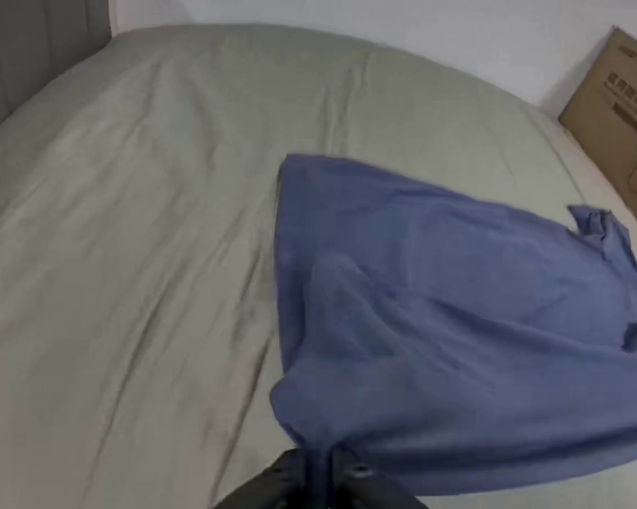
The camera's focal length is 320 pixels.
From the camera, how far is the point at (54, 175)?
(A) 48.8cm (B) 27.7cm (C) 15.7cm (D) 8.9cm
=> B
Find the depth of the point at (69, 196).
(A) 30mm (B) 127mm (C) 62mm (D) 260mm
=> D
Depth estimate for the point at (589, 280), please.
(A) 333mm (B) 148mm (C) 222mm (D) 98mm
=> A
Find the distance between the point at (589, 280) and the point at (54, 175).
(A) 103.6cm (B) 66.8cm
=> B
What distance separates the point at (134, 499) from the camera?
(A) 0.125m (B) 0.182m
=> A
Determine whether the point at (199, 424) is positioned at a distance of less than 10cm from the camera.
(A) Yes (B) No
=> B
